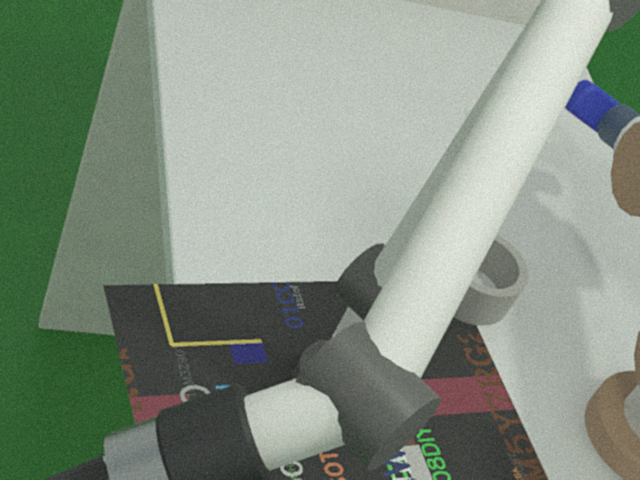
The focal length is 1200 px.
<question>Okay, the spot at pixel (11,101) versus the spot at pixel (411,323): which one's closer to the camera? Reply in plain English.</question>
<answer>The spot at pixel (411,323) sits closer.</answer>
<question>Camera distance of the spot at pixel (140,315)? Reply in plain English.</question>
<answer>The depth is 44.0 inches.</answer>
<question>Please tell me the depth of the spot at pixel (489,242) as seen from the camera. Reply in plain English.</question>
<answer>Its depth is about 29.6 inches.</answer>
<question>What's the spatial distance between the spot at pixel (411,323) and the spot at pixel (489,242)? Reply in plain English.</question>
<answer>Estimated: 3.1 inches.</answer>
<question>Next, the distance between the spot at pixel (291,417) and the spot at pixel (11,101). Reply in plain English.</question>
<answer>They're about 73.2 inches apart.</answer>
<question>Need depth of the spot at pixel (137,460) from the camera. Reply in plain English.</question>
<answer>Depth: 27.6 inches.</answer>
<question>Check whether the distance from the camera to the spot at pixel (517,335) exceeds 100 inches.</question>
<answer>No</answer>
<question>How far away does the spot at pixel (291,417) sit from the point where this was shot? Reply in plain English.</question>
<answer>It's 27.6 inches away.</answer>
